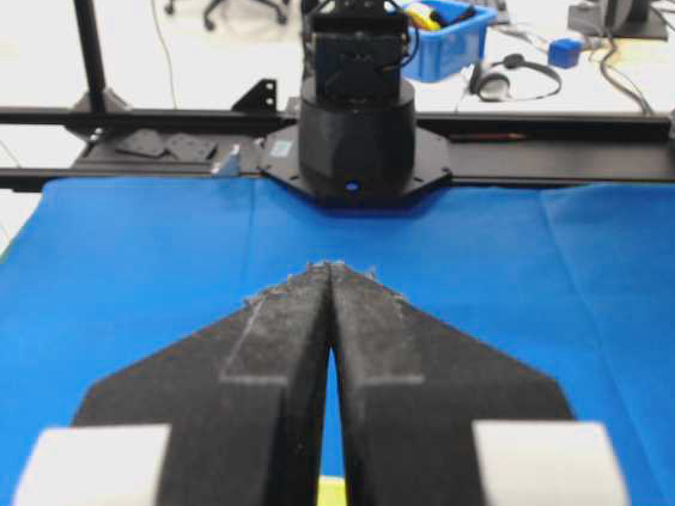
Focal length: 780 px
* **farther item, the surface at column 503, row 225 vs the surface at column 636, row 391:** surface at column 503, row 225
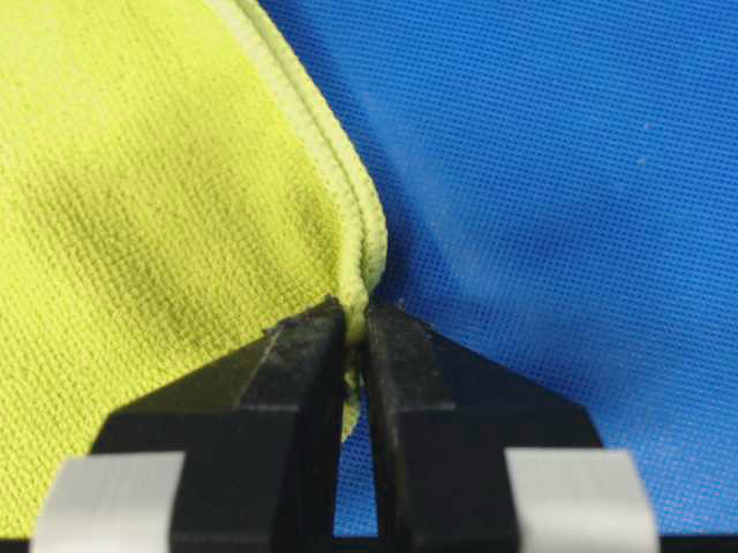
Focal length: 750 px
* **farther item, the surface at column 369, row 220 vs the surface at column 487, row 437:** surface at column 369, row 220
